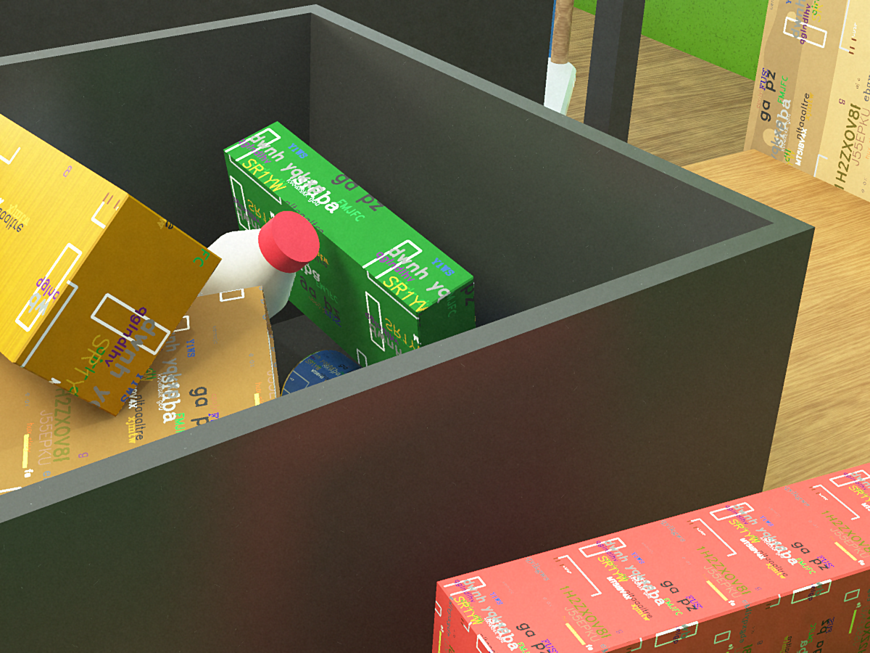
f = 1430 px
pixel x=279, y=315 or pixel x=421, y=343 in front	pixel x=421, y=343
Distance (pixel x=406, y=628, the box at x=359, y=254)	0.243 metres
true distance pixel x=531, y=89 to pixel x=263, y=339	0.963 metres
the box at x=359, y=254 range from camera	0.760 metres
